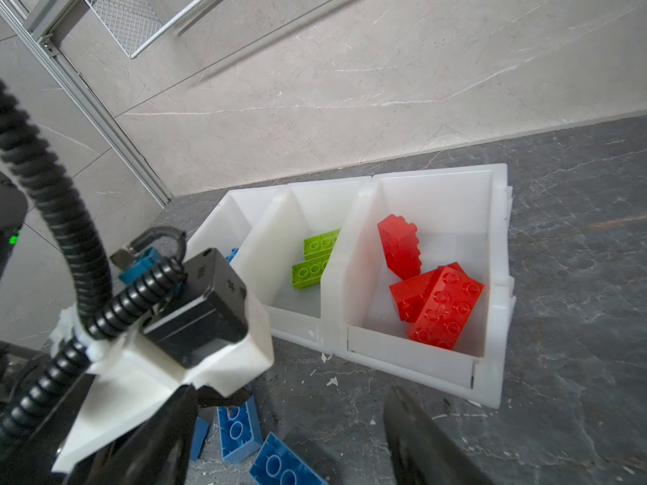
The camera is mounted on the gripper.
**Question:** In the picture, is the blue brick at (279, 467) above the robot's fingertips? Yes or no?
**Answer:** no

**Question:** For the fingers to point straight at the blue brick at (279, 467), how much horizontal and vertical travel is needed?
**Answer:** left 0.7 cm, then down 15.7 cm

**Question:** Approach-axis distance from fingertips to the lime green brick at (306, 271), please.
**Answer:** 23.0 cm

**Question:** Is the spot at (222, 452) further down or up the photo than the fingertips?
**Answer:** down

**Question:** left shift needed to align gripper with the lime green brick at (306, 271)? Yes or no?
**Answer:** no

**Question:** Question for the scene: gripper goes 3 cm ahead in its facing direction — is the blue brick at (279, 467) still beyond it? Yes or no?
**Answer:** yes

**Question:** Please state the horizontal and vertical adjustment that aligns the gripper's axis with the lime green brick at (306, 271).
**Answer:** right 2.3 cm, then down 9.9 cm

